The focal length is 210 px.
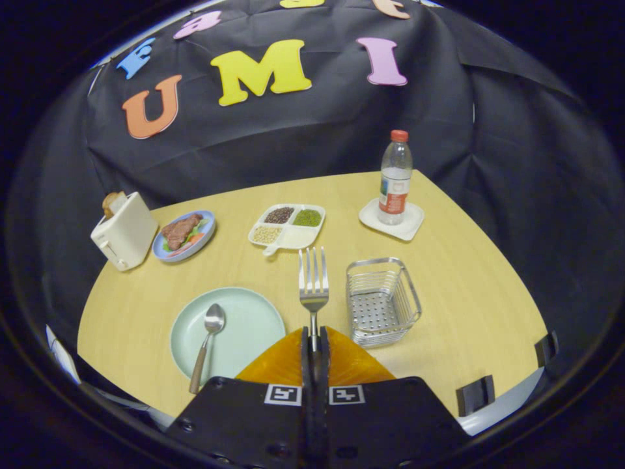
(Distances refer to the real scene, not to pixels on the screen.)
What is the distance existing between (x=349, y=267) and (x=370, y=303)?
0.097 metres

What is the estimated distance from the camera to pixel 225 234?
50.5 cm

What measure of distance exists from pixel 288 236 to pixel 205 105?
70.5 cm

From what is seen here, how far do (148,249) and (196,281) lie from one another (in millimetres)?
259

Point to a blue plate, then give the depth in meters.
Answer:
(185, 235), 0.483 meters

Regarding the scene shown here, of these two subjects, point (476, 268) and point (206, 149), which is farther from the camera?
point (206, 149)

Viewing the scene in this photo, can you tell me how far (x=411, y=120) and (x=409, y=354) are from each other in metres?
0.919

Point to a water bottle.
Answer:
(395, 176)

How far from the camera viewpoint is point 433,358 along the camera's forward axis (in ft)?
0.654

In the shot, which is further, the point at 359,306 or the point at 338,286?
the point at 338,286

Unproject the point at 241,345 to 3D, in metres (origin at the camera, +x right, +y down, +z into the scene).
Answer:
(-0.110, 0.192, 0.263)

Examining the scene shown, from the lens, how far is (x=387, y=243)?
411 millimetres

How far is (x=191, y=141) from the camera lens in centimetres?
66.6

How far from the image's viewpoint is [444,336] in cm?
22.3

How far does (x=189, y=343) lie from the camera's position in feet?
0.842

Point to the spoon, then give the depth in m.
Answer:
(208, 342), 0.265 m

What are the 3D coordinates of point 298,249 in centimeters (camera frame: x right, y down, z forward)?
(-2.8, 3.3, 41.5)

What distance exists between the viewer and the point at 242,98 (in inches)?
23.51

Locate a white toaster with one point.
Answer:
(124, 231)

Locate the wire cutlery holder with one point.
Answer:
(383, 301)

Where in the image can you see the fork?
(314, 286)

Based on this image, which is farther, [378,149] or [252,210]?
[378,149]

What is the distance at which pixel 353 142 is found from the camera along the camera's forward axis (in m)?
0.765
